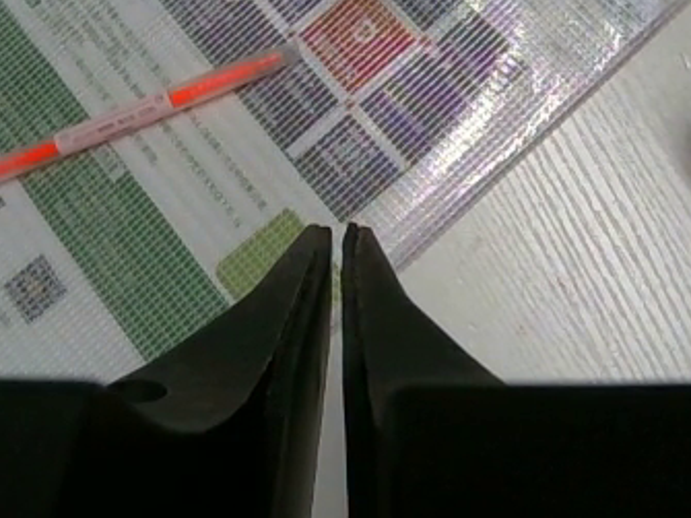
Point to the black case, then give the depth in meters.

not found

